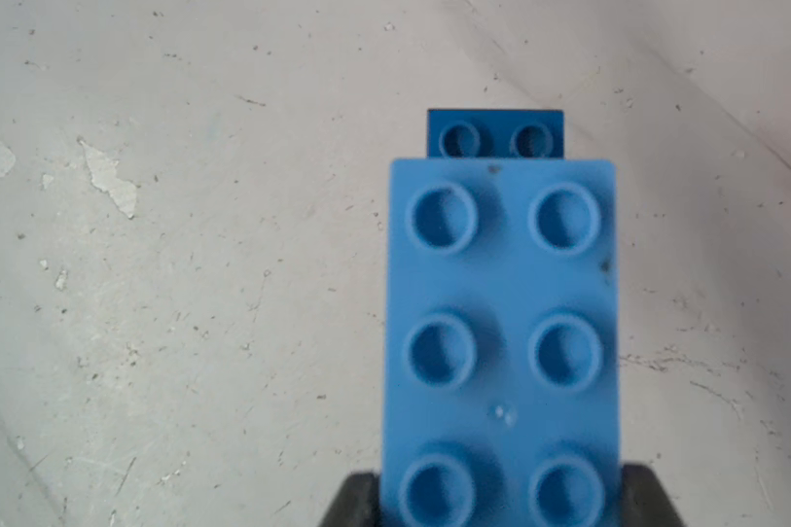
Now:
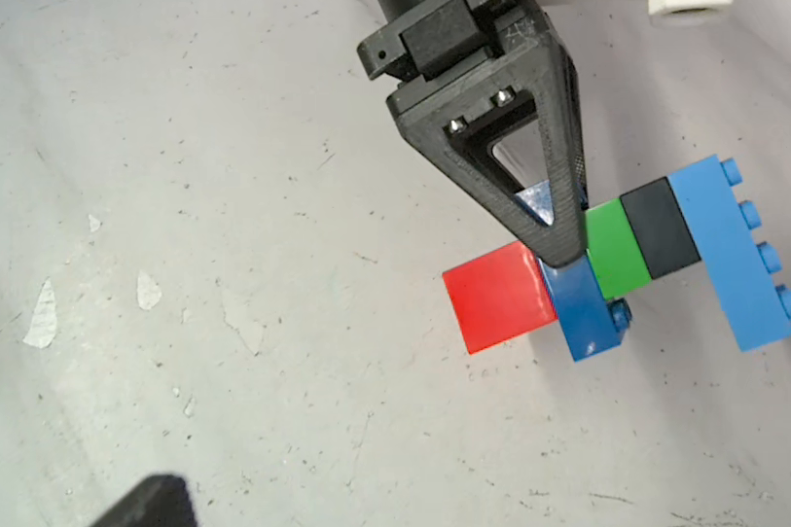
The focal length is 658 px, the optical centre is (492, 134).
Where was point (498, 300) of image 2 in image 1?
moved
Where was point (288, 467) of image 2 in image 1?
[177, 335]
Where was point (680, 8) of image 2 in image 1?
moved
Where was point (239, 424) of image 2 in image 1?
[119, 294]
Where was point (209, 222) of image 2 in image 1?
[63, 71]
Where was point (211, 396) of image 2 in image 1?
[84, 266]
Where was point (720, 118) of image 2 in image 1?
out of view
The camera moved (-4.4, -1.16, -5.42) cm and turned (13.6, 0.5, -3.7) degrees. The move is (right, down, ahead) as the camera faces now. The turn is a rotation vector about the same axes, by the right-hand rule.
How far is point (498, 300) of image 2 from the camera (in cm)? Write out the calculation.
Match in image 1: it moved, so can't triangulate
Depth by eye ≈ 26.0 cm
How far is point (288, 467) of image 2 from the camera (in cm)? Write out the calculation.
Match in image 1: (177, 335)
Lens distortion: small, but non-square pixels can throw off triangulation
Depth by eye ≈ 29.2 cm
